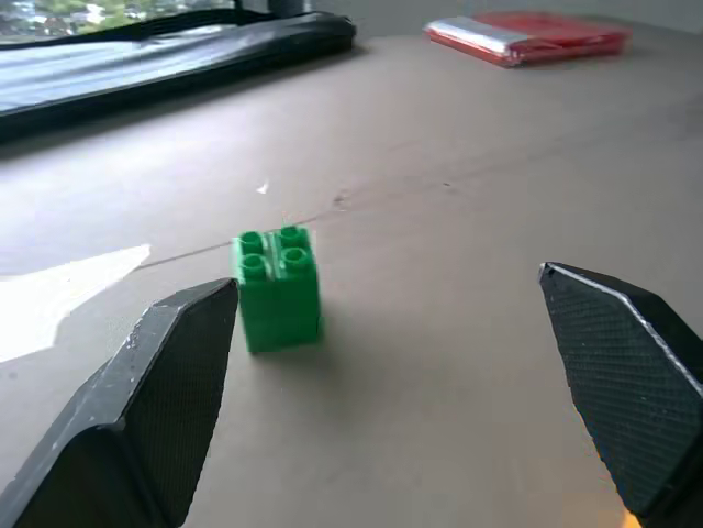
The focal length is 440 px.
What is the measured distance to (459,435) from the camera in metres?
0.15

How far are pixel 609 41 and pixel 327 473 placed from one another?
654mm

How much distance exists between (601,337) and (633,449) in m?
0.02

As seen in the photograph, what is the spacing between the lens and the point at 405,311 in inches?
8.08

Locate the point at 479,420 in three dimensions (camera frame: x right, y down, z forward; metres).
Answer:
(0.046, 0.056, 0.157)

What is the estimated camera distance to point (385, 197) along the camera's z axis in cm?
30.0

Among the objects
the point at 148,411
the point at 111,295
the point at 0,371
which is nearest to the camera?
the point at 148,411

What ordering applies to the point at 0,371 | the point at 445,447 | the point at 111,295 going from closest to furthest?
the point at 445,447 < the point at 0,371 < the point at 111,295

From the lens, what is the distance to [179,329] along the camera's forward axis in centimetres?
7.3

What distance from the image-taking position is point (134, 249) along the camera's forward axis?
10.00 inches

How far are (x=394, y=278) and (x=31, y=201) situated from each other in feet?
0.88

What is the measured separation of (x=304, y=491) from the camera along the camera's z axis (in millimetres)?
137

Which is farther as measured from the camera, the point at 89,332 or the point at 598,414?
the point at 89,332

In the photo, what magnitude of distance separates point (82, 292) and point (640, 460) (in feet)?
0.79

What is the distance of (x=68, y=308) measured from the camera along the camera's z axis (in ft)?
0.69

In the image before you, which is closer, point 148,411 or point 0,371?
point 148,411

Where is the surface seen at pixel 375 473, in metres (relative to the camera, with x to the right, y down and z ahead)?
(0.008, 0.068, 0.142)

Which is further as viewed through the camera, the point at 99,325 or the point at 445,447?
the point at 99,325

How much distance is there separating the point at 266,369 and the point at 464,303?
9.8 centimetres

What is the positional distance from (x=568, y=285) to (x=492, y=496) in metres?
0.08

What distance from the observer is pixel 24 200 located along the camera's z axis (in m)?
0.31

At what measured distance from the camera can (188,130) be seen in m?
0.42

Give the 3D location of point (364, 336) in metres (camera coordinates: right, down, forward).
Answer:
(0.006, 0.031, 0.193)
